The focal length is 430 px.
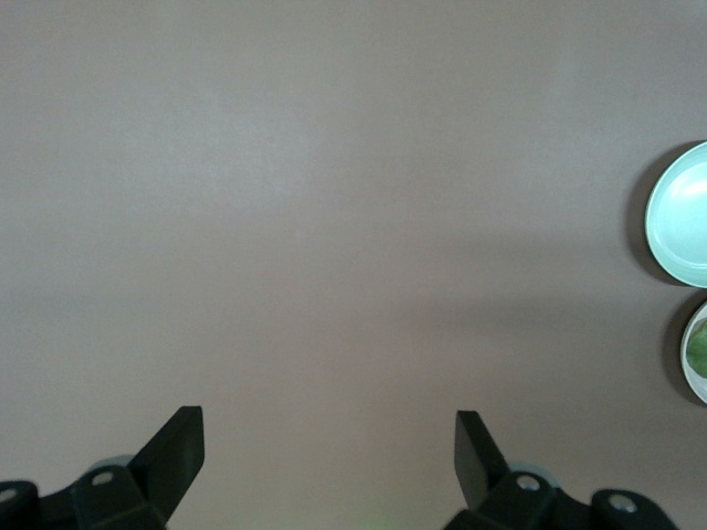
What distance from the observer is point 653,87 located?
554 mm

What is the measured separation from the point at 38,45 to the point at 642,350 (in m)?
0.94

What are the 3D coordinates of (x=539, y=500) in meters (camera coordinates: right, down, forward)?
(0.042, 0.054, 0.098)

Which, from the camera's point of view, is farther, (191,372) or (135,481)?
(191,372)

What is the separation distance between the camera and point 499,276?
1.982 feet

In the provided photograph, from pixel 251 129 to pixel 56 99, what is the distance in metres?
0.27

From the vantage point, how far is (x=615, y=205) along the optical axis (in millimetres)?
582

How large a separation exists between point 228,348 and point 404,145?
388 mm

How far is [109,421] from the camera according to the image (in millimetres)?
662

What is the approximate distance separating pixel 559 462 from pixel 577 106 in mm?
518

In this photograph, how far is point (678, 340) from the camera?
609 millimetres

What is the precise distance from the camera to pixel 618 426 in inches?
25.03

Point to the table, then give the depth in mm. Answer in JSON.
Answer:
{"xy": [329, 442], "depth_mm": 656}

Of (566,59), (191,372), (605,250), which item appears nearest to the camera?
(566,59)

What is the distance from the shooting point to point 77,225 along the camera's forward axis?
0.61 m

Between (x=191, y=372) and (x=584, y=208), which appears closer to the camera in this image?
(x=584, y=208)

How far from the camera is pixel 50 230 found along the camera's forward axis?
0.61 m

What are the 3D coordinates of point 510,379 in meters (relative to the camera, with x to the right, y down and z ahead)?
(0.227, 0.162, 0.629)
